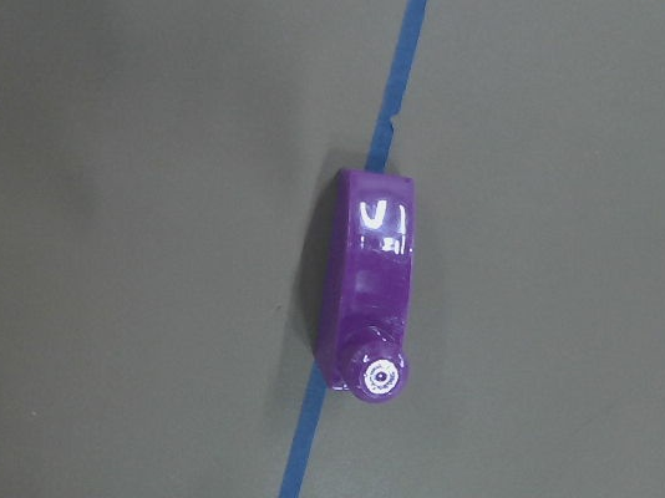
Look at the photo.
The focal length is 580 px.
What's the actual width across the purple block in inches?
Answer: 1.5
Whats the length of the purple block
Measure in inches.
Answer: 3.7
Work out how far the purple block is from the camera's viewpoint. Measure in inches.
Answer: 9.2
